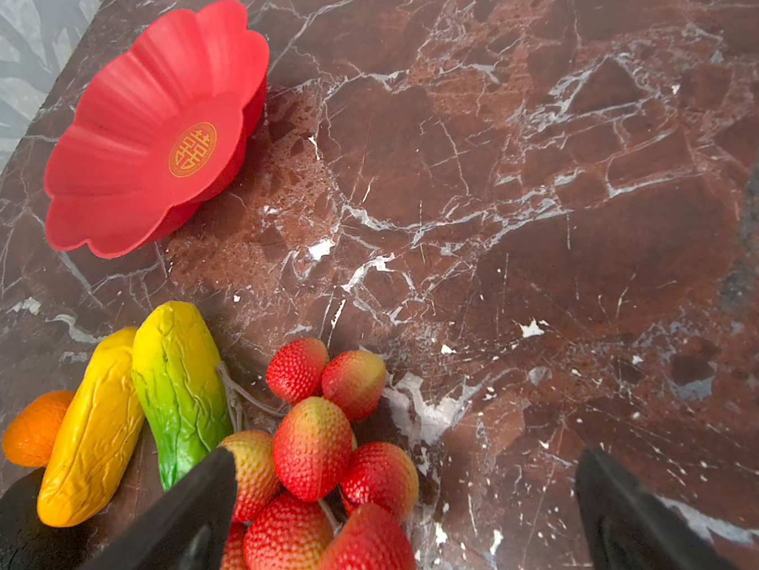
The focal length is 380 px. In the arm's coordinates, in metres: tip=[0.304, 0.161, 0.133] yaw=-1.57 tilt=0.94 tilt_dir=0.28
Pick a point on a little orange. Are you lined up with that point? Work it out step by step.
Little orange: at (31, 432)
Spot straight below the gripper: (483, 446)
Error right in the image ≈ -0.308 m
Error up in the image ≈ 0.009 m
Image right, in the arm's axes = (cos(yaw), sin(yaw)) = (cos(-1.57), sin(-1.57)) = (0.001, -1.000)
Image up, in the arm's axes = (-sin(yaw), cos(yaw)) = (1.000, 0.001)
Move = error right × image right + error up × image up = -0.308 × (0.001, -1.000) + 0.009 × (1.000, 0.001) = (0.009, 0.308) m
Goal = tip + move = (0.304, 0.161) + (0.009, 0.308) = (0.313, 0.469) m
Length of the move = √(0.009² + 0.308²) = 0.308 m
Lined up (within 0.02 m)? 0.308 ≥ 0.02, so no
